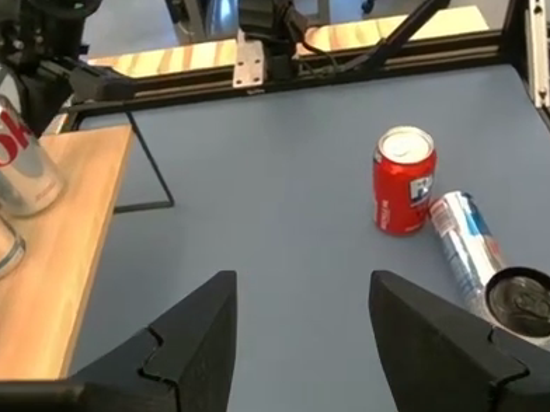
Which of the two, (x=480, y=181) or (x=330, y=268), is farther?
(x=480, y=181)

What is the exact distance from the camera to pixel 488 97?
68.2 cm

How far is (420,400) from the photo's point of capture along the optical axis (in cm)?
8.0

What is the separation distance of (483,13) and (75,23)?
0.731 m

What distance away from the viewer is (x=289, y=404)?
43.8cm

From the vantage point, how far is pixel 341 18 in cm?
245.9

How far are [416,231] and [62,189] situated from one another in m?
0.401

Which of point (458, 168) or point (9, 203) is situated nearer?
point (9, 203)

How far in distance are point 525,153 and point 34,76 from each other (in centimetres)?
58.1

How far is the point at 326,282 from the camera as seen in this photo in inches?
20.50

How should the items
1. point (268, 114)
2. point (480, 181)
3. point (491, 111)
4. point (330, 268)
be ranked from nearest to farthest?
point (330, 268), point (480, 181), point (491, 111), point (268, 114)

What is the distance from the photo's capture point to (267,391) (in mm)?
449

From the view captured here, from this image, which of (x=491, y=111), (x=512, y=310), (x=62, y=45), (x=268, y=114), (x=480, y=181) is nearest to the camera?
(x=512, y=310)

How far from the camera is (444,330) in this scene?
7.3cm

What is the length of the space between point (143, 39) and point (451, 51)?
7.317 ft

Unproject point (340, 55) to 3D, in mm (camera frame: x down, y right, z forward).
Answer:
(-253, 109, 769)

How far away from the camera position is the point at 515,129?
63.1 cm

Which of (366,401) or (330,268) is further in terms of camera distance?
(330,268)

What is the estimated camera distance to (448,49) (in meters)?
0.749

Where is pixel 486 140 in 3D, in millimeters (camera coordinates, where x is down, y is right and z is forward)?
(-89, 287, 626)

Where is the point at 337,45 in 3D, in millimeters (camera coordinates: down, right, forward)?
(-287, 111, 818)

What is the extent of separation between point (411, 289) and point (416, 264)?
449mm

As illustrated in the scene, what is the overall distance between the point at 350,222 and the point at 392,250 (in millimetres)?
64
